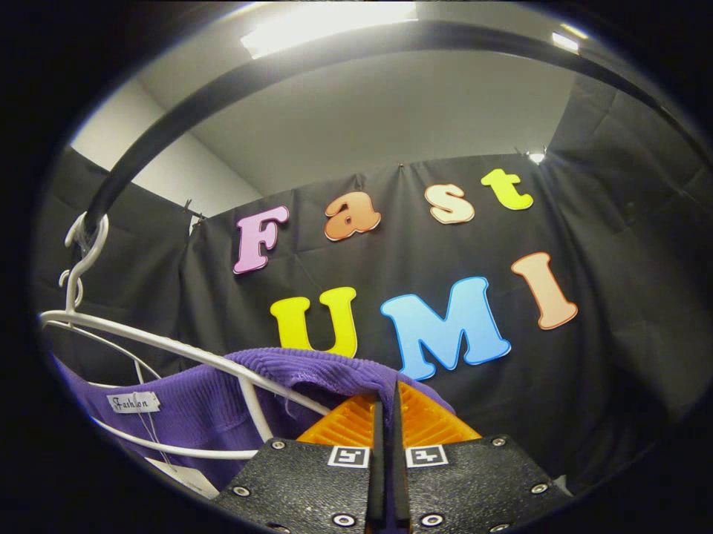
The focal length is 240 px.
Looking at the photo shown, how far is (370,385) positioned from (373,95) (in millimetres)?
2453

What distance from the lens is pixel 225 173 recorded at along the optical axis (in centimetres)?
224.9

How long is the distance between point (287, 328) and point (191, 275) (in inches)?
23.25

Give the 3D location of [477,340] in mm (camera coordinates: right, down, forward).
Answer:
(329, 232, 564)

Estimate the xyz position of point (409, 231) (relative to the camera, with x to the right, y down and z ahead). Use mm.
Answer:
(186, -146, 819)

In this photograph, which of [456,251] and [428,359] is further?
[456,251]

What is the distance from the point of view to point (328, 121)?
195.3 centimetres

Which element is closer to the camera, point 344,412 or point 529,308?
point 344,412

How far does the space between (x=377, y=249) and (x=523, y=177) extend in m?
0.779

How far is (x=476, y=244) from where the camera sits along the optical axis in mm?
719

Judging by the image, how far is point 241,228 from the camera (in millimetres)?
1011

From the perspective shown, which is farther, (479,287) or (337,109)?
(337,109)

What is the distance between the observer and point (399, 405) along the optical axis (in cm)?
10.6

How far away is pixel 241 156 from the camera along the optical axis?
220.3 centimetres

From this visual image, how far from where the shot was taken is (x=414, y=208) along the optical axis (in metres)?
0.869

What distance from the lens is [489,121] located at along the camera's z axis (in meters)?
1.878

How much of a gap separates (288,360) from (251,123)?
2.571 m

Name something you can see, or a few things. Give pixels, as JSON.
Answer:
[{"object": "rail", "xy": [282, 67]}, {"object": "purple garment", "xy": [208, 408]}]
